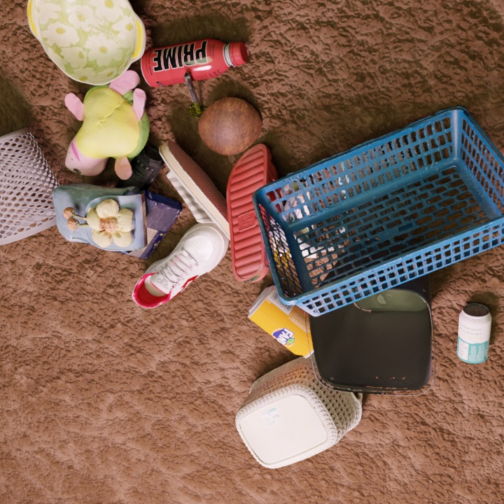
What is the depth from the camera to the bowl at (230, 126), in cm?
110.2
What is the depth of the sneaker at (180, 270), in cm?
123.9
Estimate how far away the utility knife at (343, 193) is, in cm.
112.3
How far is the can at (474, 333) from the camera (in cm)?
114.6
